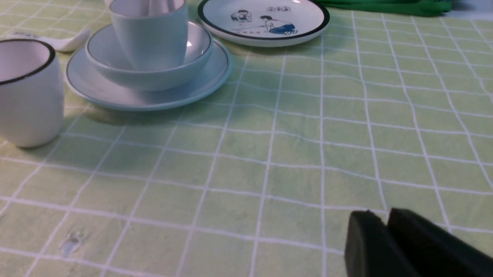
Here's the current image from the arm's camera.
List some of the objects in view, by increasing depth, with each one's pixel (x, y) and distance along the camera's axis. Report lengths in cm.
white mug: [32, 87], 26.7 cm
green cloth: [264, 175], 30.2 cm
white mug: [153, 34], 32.5 cm
light blue bowl: [103, 50], 37.1 cm
light blue plate: [81, 77], 38.0 cm
white spoon: [71, 44], 42.5 cm

